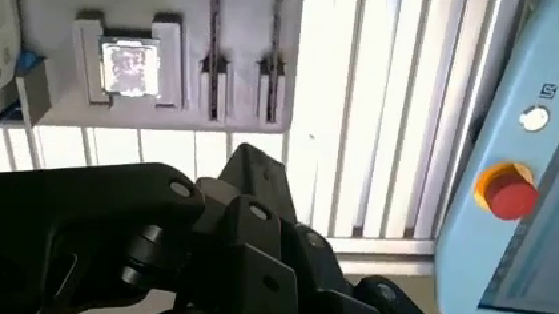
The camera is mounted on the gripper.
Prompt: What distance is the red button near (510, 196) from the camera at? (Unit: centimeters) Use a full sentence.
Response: Relative to the camera, the red button near (510, 196) sits at a depth of 32.6 cm.

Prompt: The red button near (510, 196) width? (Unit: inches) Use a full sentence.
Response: The real width of the red button near (510, 196) is roughly 1.2 in.

